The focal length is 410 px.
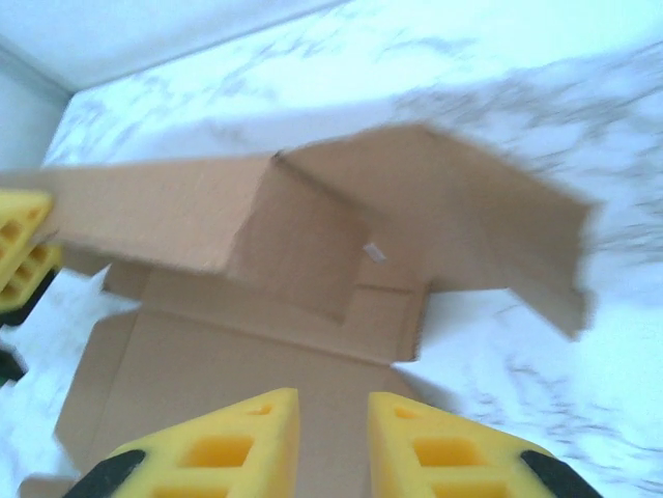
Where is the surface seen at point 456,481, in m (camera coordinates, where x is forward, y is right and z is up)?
(0.057, 0.018, -0.032)

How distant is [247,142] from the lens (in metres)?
0.410

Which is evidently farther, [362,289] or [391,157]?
[362,289]

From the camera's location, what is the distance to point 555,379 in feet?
0.713

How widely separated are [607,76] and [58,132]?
0.736 m

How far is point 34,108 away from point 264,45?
0.484 meters

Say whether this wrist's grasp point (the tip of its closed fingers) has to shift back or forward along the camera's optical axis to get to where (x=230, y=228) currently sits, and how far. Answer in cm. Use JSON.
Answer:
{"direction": "forward", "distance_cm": 4.5}

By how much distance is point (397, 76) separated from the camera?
0.344 metres

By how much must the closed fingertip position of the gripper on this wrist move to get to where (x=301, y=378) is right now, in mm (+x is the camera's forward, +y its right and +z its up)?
(196, -21, -53)

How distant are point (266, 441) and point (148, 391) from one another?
1.110ft

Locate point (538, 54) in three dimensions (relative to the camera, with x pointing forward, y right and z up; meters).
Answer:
(0.288, 0.148, 0.141)

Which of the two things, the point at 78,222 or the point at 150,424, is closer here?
the point at 78,222

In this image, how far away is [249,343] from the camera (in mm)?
321

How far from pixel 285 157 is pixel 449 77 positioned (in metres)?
0.230

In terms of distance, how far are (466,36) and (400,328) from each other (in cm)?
23.7

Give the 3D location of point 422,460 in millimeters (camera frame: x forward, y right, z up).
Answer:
(70, 16, -36)

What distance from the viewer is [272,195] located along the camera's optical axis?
14.4cm

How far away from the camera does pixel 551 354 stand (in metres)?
0.222

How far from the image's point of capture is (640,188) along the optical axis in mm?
229

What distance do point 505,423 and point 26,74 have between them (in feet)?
2.736

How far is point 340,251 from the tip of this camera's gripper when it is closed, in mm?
82

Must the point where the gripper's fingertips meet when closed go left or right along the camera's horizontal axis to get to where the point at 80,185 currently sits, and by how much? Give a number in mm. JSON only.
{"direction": "left", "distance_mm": 133}

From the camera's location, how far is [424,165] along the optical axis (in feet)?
0.427

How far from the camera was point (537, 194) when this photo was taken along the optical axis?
125 mm

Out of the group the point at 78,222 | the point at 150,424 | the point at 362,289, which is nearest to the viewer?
the point at 78,222

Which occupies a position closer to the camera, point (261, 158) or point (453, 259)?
point (261, 158)

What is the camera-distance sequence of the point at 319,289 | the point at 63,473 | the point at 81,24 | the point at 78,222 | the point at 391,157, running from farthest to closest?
the point at 81,24 > the point at 63,473 > the point at 78,222 > the point at 319,289 > the point at 391,157
